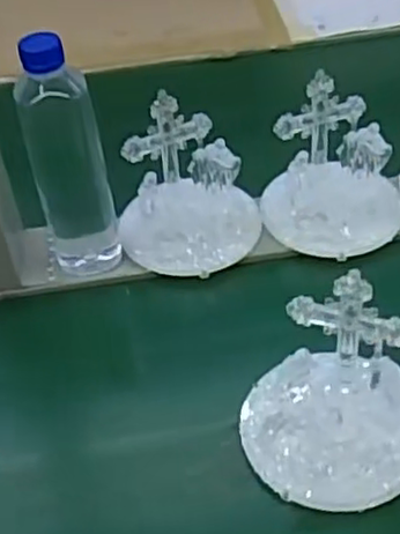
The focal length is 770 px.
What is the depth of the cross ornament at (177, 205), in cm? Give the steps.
Endpoints: (165, 90), (165, 275)
True span ≈ 16.4 cm
Span in pixels = 275 - 90 = 185 px
Distance from the camera = focal length × true span / span in pixels = 770 × 16.4 / 185 = 68.3 cm
